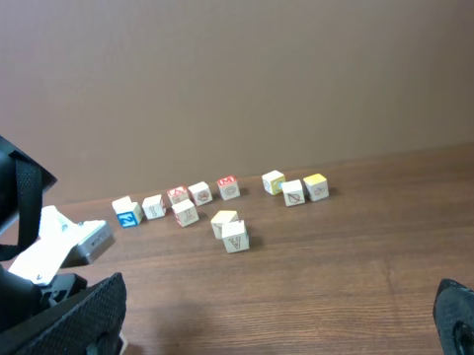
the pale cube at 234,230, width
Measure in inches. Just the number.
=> 1.3
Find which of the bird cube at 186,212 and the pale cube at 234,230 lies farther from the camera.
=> bird cube
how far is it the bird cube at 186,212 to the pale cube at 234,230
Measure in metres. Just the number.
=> 0.124
